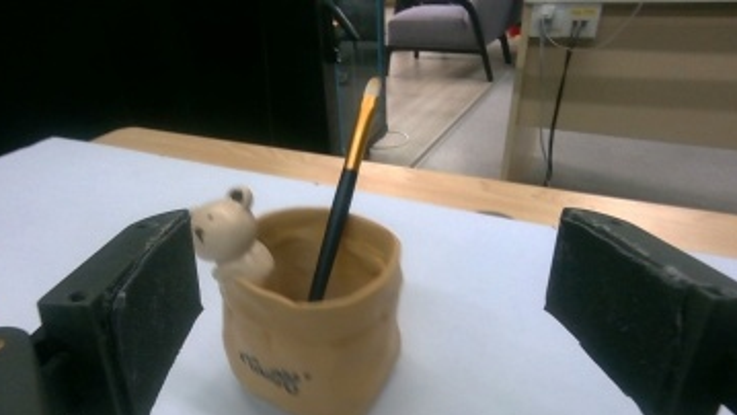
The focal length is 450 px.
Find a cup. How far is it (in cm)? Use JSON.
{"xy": [313, 309], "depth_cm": 16.0}
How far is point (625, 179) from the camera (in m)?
1.796
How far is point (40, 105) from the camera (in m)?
1.162
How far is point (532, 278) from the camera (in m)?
0.280
